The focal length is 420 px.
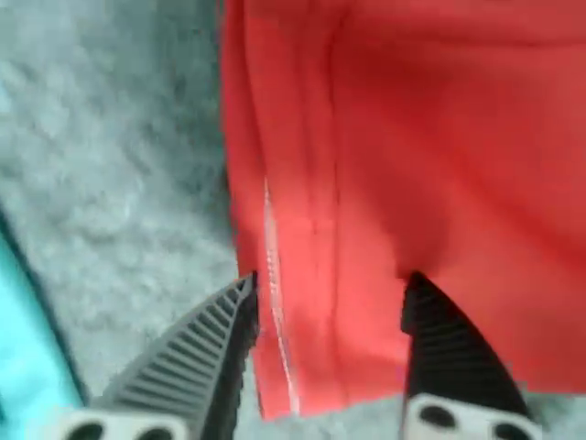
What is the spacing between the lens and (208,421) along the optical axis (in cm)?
7.9

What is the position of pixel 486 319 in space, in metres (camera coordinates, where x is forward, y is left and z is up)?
(0.153, -0.074, -0.038)

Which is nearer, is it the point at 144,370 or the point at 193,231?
the point at 144,370

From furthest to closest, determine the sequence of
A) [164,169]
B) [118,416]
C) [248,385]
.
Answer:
1. [248,385]
2. [164,169]
3. [118,416]

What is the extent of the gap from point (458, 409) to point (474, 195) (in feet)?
0.234

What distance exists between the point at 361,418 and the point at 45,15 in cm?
19.0

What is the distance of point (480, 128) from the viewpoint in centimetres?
11.5

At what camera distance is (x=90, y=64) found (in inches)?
4.00

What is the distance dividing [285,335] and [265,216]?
4.9 centimetres

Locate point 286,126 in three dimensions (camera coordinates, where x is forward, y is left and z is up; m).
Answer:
(0.111, 0.000, 0.024)

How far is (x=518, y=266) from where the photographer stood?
0.140 m

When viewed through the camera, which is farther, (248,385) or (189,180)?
(248,385)

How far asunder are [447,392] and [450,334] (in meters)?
0.019

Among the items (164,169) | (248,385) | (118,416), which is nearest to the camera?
(118,416)

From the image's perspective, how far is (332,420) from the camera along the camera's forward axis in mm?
191

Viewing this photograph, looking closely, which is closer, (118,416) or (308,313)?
(118,416)

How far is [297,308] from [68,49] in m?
0.101

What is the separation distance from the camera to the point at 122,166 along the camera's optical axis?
11.6 cm

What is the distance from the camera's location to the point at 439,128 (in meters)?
0.115

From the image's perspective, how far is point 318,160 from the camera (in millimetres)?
118

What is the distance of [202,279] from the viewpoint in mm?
140

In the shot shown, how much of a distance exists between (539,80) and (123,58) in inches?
4.10

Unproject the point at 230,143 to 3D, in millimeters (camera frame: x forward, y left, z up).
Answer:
(115, 15, 20)
